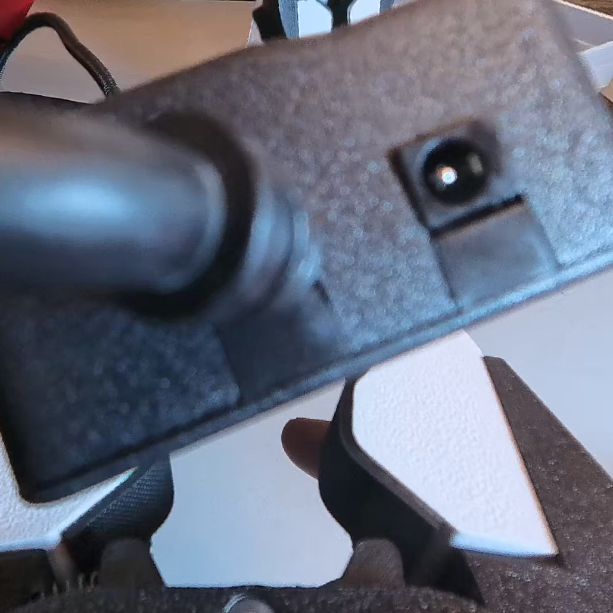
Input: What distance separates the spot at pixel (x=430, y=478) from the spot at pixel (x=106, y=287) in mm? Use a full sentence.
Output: Measured point to point, the spot at pixel (x=430, y=478) and the spot at pixel (x=106, y=287) are 55 mm apart.
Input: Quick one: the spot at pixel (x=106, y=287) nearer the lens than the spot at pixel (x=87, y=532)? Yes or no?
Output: yes
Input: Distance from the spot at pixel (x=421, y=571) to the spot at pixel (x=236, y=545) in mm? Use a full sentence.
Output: The 3D distance between the spot at pixel (x=236, y=545) and the spot at pixel (x=421, y=571) comes to 163 mm.
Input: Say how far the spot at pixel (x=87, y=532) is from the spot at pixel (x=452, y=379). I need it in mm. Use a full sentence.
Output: Between the spot at pixel (x=87, y=532) and the spot at pixel (x=452, y=379), the distance is 64 mm.
